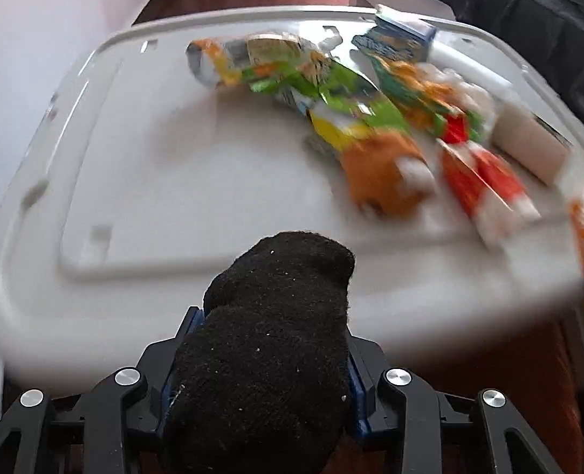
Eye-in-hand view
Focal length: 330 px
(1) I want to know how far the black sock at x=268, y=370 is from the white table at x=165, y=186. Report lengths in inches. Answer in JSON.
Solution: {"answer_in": 6.8}
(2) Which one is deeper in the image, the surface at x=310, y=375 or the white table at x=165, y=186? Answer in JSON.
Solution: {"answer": "white table at x=165, y=186"}
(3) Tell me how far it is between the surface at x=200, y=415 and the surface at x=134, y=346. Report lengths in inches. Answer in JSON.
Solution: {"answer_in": 4.1}
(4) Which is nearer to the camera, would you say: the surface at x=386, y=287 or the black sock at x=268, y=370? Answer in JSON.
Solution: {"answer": "black sock at x=268, y=370"}
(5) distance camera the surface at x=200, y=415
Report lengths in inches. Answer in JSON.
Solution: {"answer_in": 2.5}
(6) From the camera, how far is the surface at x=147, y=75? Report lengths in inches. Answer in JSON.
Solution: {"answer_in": 11.4}
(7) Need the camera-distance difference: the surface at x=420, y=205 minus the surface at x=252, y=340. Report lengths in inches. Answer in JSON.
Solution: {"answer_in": 5.3}
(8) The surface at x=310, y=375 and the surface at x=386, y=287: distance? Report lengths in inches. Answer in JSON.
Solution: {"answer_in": 4.6}
